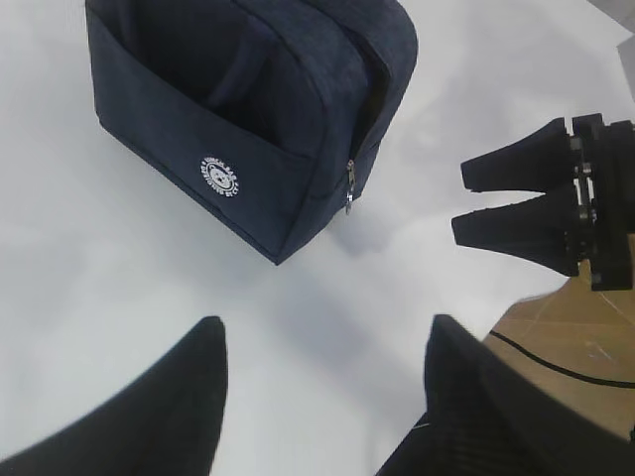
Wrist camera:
Question: How far is the bag seen at [253, 110] from the spot at [73, 220]? [centimeters]
Answer: roughly 19.9 centimetres

Question: Based on this photo, what's the distance between the spot at [285, 456] and the spot at [599, 144]? [centimeters]
Answer: roughly 28.2 centimetres

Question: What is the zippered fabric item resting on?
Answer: It is resting on a white tabletop.

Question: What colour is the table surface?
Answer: The table surface is white.

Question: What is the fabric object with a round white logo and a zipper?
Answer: A zippered bag or pouch

